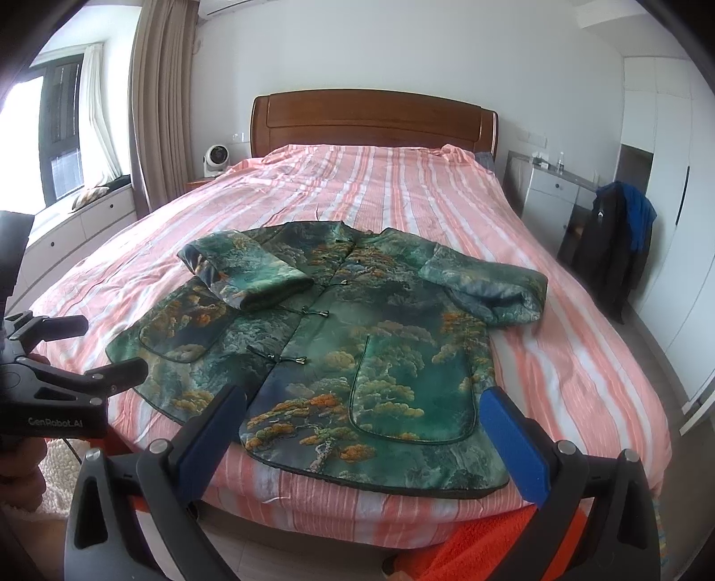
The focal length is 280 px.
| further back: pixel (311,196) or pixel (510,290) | pixel (311,196) |
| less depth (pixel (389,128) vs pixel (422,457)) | pixel (422,457) |
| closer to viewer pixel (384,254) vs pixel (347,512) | pixel (347,512) |
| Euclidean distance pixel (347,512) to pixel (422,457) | 10 centimetres |
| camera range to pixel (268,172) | 134 centimetres |
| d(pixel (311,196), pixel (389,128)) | 105 centimetres |
